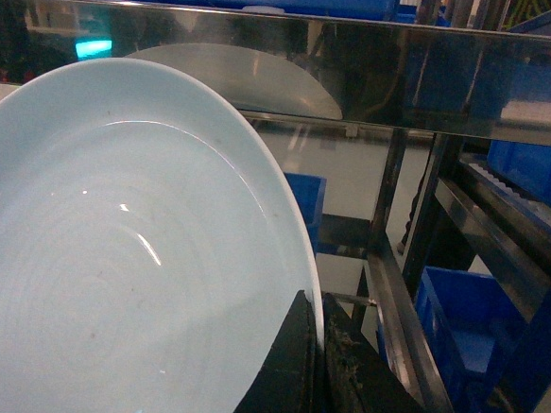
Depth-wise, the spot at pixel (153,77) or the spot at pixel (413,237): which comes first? the spot at pixel (153,77)
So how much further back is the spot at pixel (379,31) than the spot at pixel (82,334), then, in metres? 0.06 meters
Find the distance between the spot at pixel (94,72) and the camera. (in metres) 0.13 meters
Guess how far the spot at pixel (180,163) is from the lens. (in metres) 0.13 meters
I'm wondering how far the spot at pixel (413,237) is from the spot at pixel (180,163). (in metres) 0.92 meters
